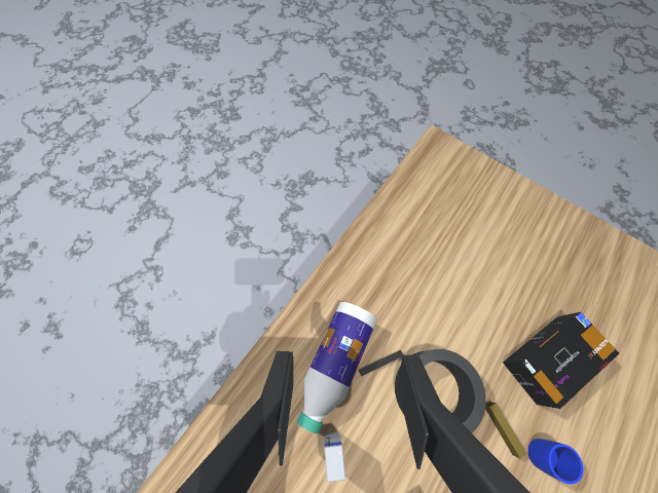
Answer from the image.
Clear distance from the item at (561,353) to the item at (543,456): 39 millimetres
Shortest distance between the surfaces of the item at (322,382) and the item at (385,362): 12 millimetres
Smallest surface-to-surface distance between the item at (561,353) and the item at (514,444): 52 millimetres
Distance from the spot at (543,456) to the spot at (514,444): 30 millimetres
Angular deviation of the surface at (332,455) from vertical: 90°
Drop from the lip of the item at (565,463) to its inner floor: 36 millimetres
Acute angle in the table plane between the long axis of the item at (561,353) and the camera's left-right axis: 34°
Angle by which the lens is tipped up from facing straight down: 22°
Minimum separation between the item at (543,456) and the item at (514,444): 10 millimetres
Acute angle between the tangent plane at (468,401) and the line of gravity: 0°
